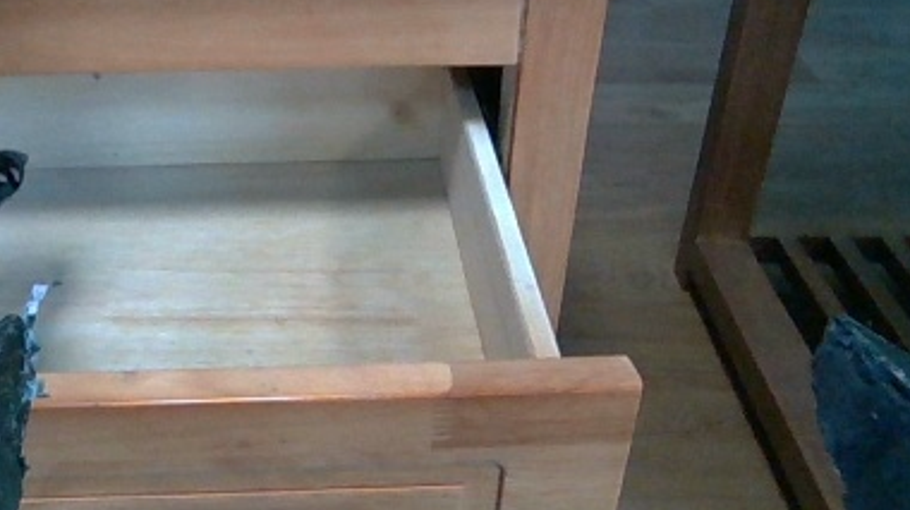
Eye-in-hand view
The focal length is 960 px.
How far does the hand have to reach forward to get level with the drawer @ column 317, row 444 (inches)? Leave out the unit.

4.9

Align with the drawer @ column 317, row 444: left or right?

left

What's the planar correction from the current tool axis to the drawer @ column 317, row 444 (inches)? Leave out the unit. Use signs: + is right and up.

[-0.4, -6.2]

